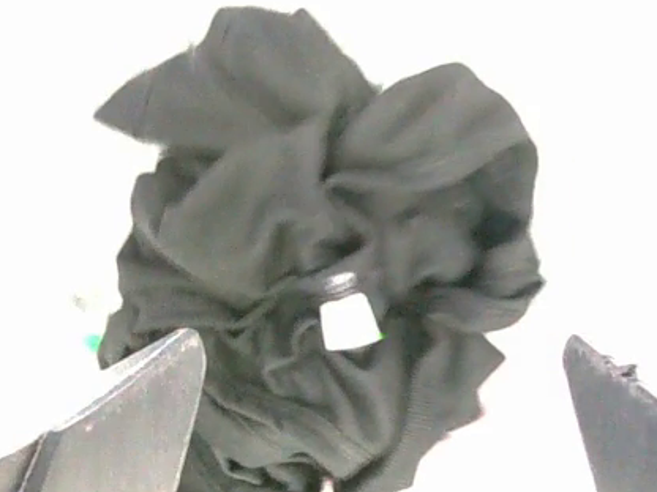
### Can you tell if the surface at column 0, row 319 is closer to the camera than the crumpled black garment seen at column 324, row 352? Return a boolean.
false

### Camera distance of the surface at column 281, row 428? [mm] Number only.
260

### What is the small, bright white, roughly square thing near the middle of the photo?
It looks like a tag or label on the fabric.

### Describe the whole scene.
A dark grey or black piece of clothing lies bunched up on a bright white surface, with a small white patch showing near its middle. Grey gripper fingers reach in from the lower left and lower right. A small spot of green shows near the left edge of the cloth.

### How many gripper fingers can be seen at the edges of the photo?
Two gripper fingers can be seen.

